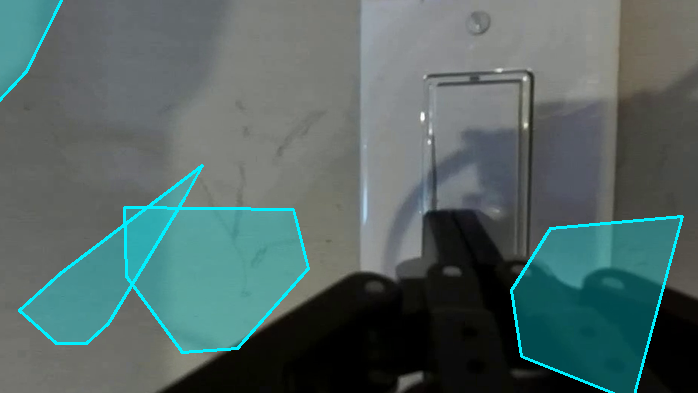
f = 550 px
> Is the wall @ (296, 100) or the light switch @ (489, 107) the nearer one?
Out of the wall @ (296, 100) and the light switch @ (489, 107), closest to the camera is the light switch.
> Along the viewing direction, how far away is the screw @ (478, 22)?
Seen from the camera, the screw @ (478, 22) lies at a depth of 169 millimetres.
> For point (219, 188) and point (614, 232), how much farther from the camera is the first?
The depth of point (219, 188) exceeds that of point (614, 232) by 50 millimetres.
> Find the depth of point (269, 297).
Seen from the camera, point (269, 297) lies at a depth of 214 millimetres.
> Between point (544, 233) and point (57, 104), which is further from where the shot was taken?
For point (57, 104) versus point (544, 233), the deeper object is point (57, 104).
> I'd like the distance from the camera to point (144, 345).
Point (144, 345) appears at a camera distance of 239 millimetres.
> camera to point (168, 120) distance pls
The distance between the lens and point (168, 120) is 221 millimetres.
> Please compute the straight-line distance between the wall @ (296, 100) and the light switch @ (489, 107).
The wall @ (296, 100) and the light switch @ (489, 107) sit about 70 millimetres from each other.
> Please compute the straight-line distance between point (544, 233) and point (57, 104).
In the real scene, point (544, 233) and point (57, 104) are separated by 205 millimetres, point to point.
